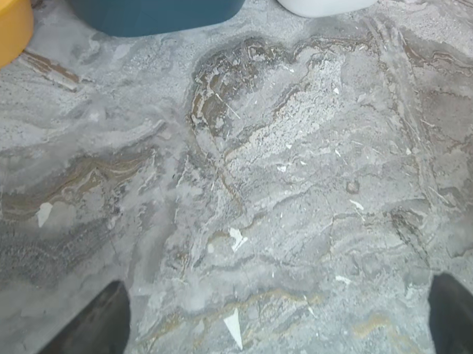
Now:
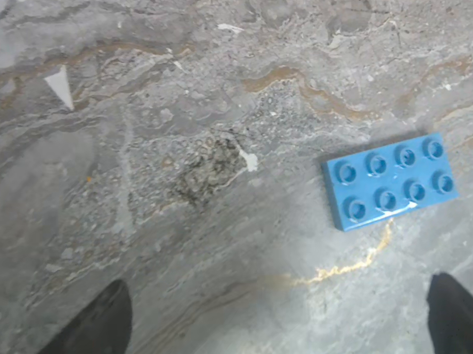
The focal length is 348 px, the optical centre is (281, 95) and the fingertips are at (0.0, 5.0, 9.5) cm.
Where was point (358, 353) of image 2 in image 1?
out of view
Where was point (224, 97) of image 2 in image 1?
[341, 340]
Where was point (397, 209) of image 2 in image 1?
out of view
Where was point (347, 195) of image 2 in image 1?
out of view
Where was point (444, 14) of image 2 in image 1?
out of view
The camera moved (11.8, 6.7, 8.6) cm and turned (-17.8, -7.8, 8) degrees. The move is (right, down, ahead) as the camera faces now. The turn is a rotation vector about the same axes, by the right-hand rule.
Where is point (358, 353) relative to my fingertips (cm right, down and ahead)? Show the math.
Match in image 1: out of view, so can't triangulate
Depth ≈ 16.0 cm
Right of the camera ≈ 3.6 cm
Down from the camera ≈ 11.1 cm
From the fingertips = (right, down, depth) - fingertips = (3.6, 11.1, 16.0) - (0.0, 5.0, 9.5) = (3.6, 6.1, 6.5) cm
Is that point where the fingertips would close? no
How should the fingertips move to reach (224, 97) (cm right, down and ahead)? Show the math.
Match in image 1: (341, 340)
Lens distortion: small
Without the rotation = (341, 340) rotated by (17.8, 7.8, -8) degrees = (402, 197)
Disparity in x = 402 - 224 = 178 px
Pixels from centre = 402 - 281 = 121 px
Depth = (focal length × move right - pixels from centre × move ahead) / disparity = (348 × 11.8 - 121 × 8.6) / 178 = (4106.4 - 1040.6) / 178 = 3065.8 / 178 = 17.2 cm
Right of the camera = (x - centre x) × depth / focal length = (224 - 281) × 17.2 / 348 = -2.8 cm
Down from the camera = (y - centre y) × depth / focal length = (97 - 95) × 17.2 / 348 = 0.1 cm
From the fingertips = (right, down, depth) - fingertips = (-2.8, 0.1, 17.2) - (0.0, 5.0, 9.5) = (-2.8, -4.9, 7.7) cm
Is that point where the fingertips would close? no
